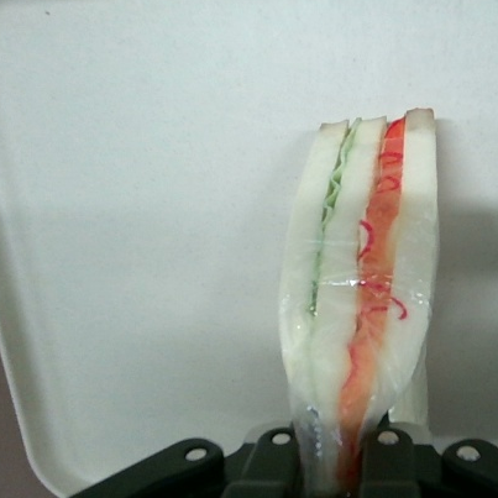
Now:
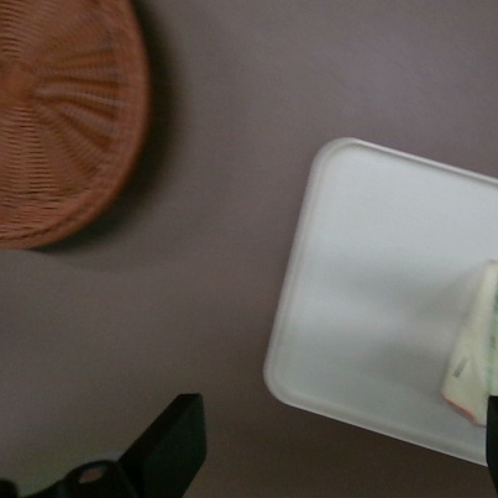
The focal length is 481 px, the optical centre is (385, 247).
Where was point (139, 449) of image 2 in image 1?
on the gripper
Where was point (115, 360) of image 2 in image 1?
out of view
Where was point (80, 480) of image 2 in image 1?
on the gripper
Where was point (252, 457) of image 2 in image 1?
out of view
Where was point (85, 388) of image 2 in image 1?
out of view
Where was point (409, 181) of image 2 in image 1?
[115, 26]
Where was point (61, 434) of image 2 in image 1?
out of view
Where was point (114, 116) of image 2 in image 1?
out of view
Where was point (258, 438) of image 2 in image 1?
out of view
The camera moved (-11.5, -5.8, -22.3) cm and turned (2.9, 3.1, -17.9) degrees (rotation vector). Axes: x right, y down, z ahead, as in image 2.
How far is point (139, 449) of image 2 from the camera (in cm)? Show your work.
Match in image 1: it moves with the camera, so can't triangulate
Estimated depth: about 11.5 cm
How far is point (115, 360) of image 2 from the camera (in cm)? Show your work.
Match in image 1: out of view, so can't triangulate
Estimated depth: about 49.0 cm
